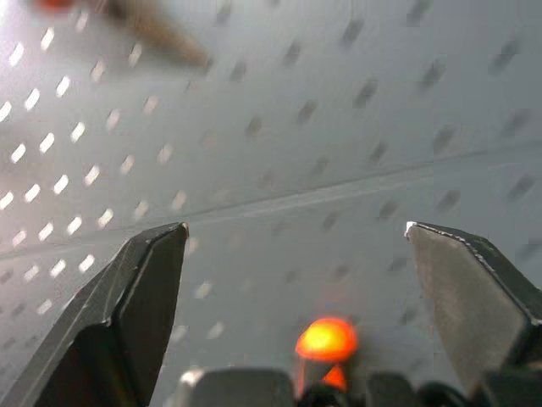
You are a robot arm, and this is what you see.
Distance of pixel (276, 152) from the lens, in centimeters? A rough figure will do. About 16cm.
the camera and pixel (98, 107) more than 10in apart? Nope.
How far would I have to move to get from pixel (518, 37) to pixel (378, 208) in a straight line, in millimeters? About 84mm.
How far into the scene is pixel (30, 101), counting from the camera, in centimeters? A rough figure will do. About 17cm.
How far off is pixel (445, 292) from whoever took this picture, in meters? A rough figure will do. About 0.09m.
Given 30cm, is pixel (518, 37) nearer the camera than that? Yep.
